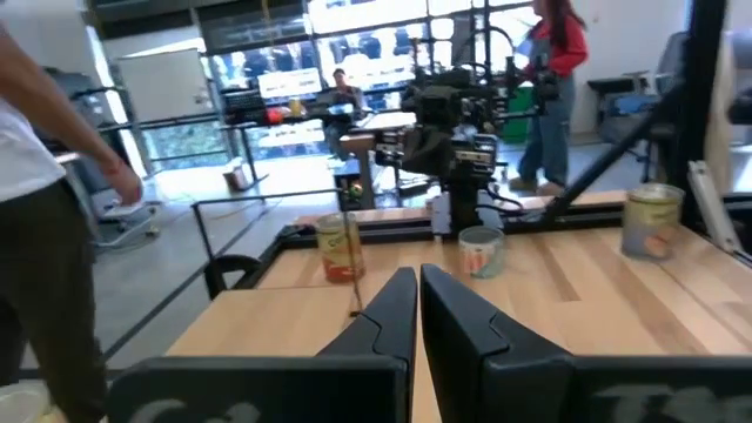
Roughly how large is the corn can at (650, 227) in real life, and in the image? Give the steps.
Actual size ≈ 11.0 cm
Edges: (646, 258), (656, 183)
Size in pixels = √((656 − 646)² + (258 − 183)²) = 76 px
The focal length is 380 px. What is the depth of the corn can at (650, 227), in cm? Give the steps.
Depth = focal length × actual size ÷ size in pixels = 380 × 11.0 ÷ 76 = 55.0 cm
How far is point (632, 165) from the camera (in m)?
3.28
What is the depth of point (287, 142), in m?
3.89
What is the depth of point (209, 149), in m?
4.12
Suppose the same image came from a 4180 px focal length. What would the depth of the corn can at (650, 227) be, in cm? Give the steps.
Depth = focal length × actual size ÷ size in pixels = 4180 × 11.0 ÷ 76 = 605.0 cm
